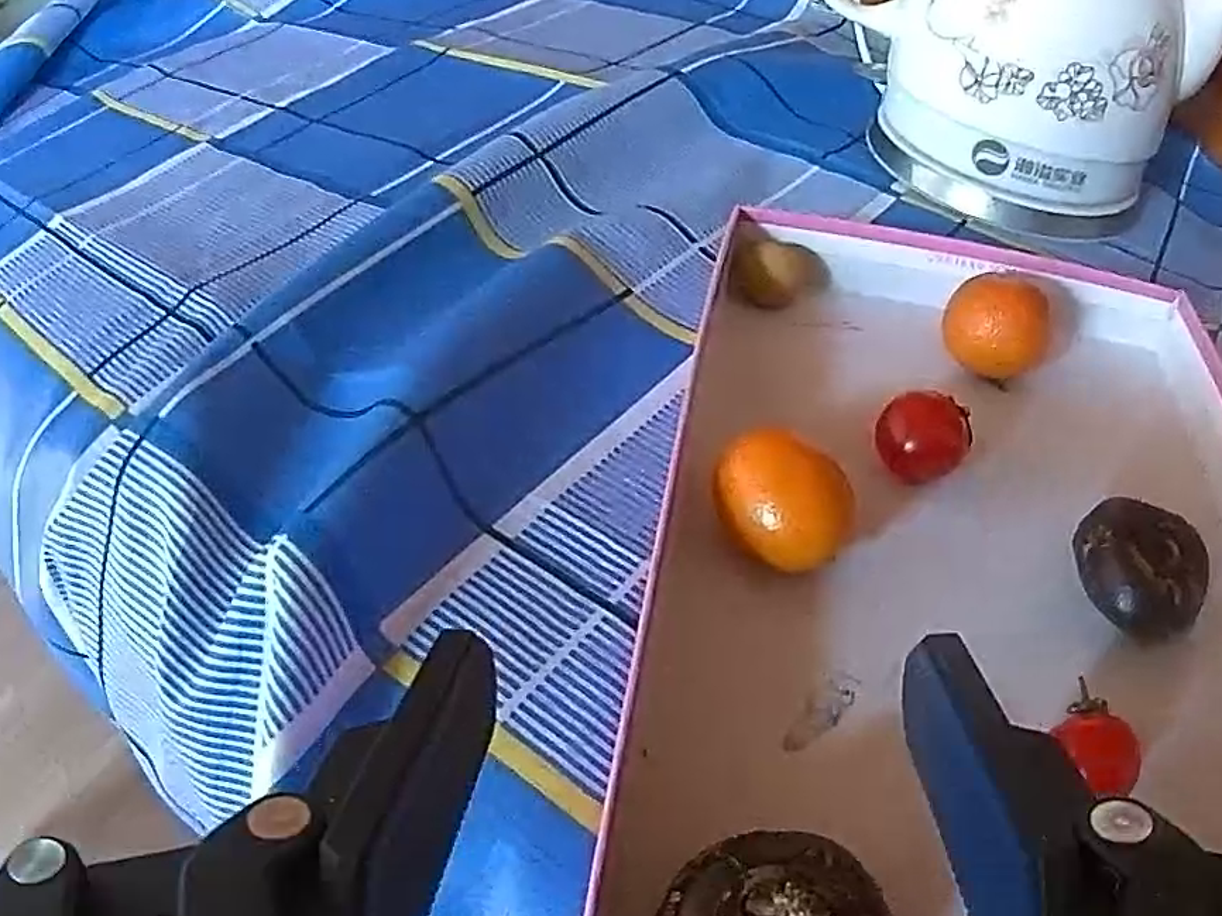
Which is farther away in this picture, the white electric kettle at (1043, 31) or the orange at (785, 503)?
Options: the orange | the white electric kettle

the white electric kettle

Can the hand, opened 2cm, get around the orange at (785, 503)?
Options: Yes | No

No

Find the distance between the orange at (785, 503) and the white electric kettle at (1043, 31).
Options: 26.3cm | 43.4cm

26.3cm

